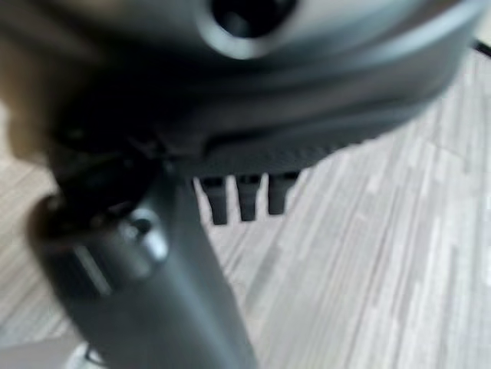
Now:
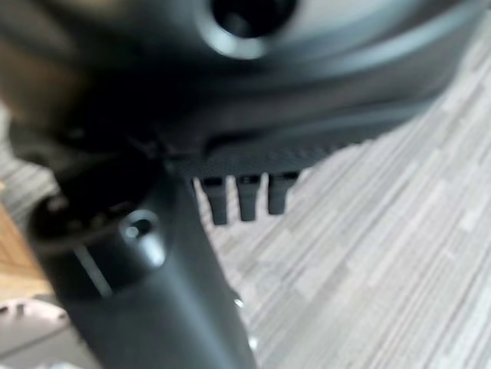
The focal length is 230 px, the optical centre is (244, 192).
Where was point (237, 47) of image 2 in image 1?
moved
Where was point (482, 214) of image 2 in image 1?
[383, 175]
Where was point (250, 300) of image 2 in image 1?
hidden
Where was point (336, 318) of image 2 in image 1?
[275, 298]
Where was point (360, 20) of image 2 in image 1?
moved
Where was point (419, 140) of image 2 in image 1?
hidden
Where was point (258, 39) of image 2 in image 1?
moved
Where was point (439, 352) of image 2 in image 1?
[368, 303]
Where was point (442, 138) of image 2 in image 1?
hidden
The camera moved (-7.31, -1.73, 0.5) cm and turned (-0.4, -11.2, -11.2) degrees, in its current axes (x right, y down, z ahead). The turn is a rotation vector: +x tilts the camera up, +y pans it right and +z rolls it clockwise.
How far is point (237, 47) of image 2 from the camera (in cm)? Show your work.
Same point in image 1: it moved, so can't triangulate
Estimated depth: about 4.2 cm
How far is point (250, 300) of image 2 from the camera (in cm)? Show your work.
Same point in image 1: hidden, so can't triangulate
Estimated depth: about 50.6 cm
